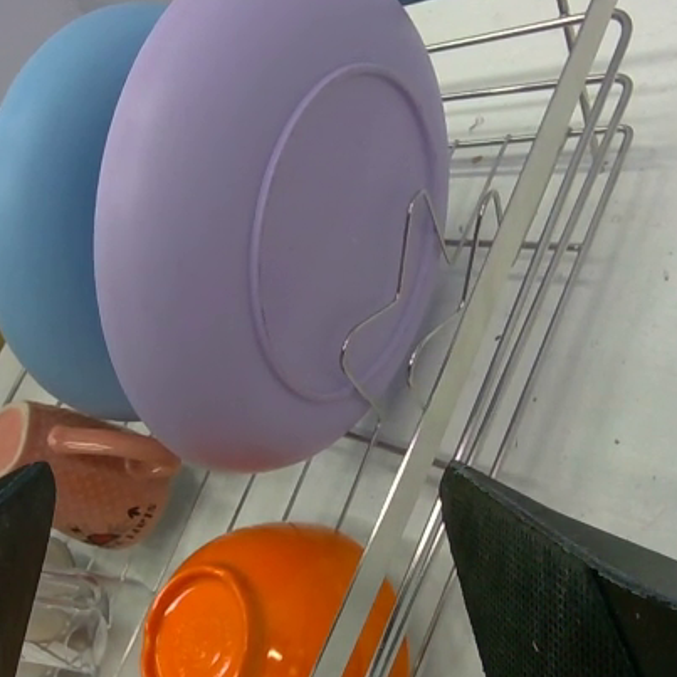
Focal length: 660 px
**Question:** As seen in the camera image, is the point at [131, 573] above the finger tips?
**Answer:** No

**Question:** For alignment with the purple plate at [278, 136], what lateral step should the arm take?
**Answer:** 1.0 cm right

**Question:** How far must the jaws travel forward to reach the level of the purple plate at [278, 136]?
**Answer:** Roughly 9.8 cm

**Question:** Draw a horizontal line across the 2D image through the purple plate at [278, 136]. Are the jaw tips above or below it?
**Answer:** Below

